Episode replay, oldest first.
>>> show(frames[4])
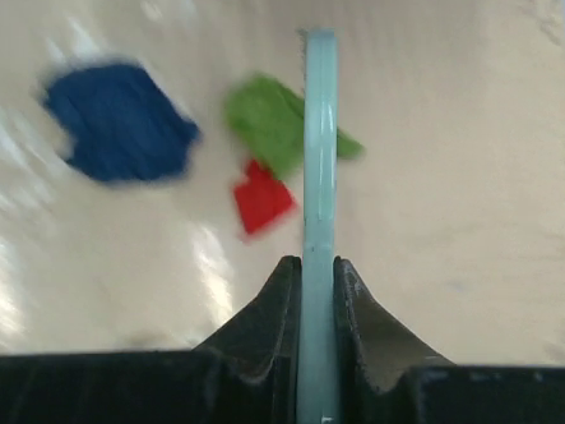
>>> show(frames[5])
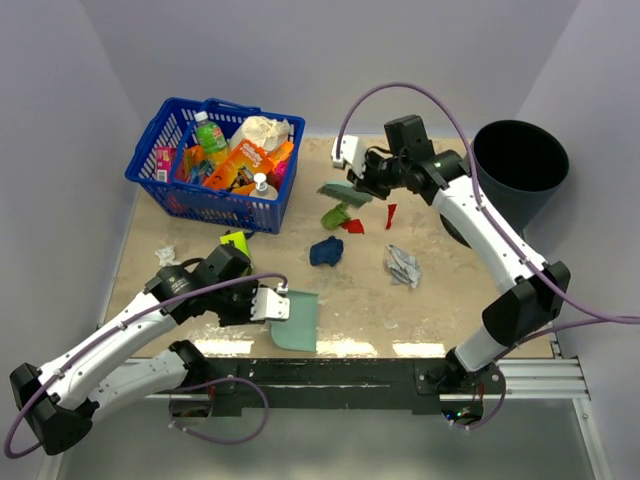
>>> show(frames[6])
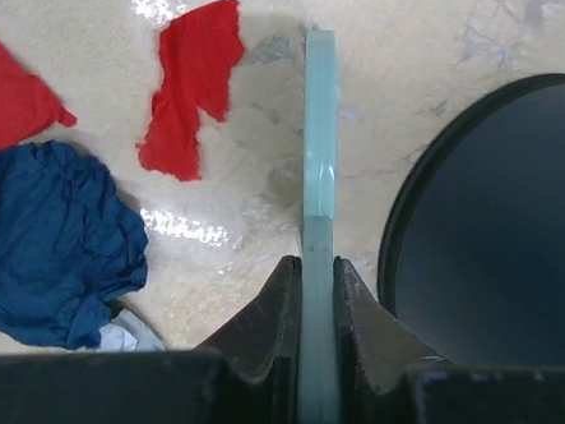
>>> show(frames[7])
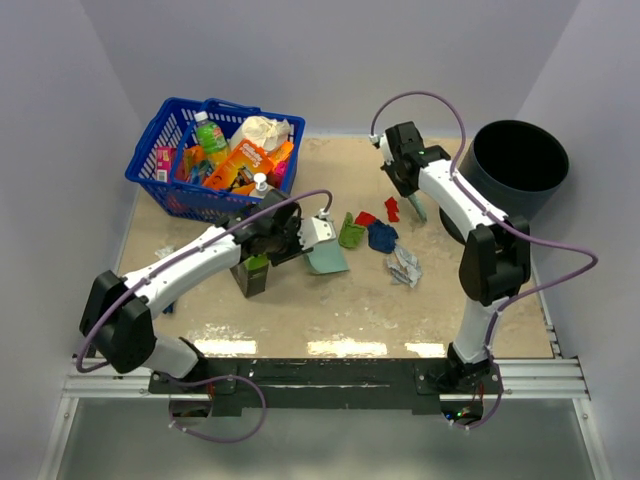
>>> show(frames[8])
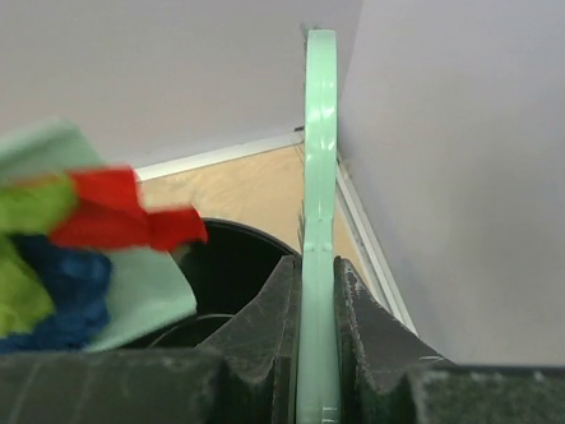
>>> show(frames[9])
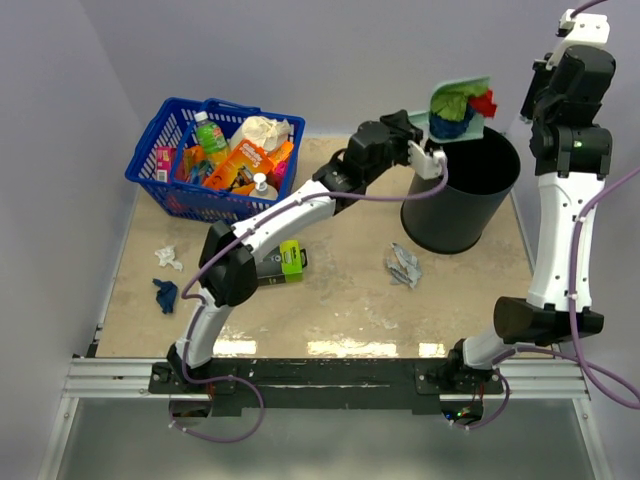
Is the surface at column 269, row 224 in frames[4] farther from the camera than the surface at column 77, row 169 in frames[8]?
yes

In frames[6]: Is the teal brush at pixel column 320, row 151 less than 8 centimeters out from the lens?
no

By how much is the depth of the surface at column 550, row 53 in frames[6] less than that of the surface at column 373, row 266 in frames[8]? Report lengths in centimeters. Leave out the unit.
37.2

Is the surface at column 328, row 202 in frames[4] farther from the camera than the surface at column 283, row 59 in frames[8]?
no

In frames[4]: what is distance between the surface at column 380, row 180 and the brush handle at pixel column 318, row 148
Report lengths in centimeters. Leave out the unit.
28.9

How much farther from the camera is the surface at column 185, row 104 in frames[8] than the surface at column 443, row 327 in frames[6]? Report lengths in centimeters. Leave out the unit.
36.2

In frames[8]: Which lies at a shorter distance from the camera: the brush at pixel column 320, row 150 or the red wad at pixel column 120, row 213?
brush

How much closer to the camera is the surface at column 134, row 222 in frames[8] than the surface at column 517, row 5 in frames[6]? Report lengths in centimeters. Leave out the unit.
4.8

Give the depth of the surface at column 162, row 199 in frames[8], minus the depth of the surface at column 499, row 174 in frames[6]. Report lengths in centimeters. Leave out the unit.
42.1

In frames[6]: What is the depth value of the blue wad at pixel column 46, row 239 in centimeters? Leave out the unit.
23.9

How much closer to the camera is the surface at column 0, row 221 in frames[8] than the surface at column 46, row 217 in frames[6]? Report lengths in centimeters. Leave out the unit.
3.6

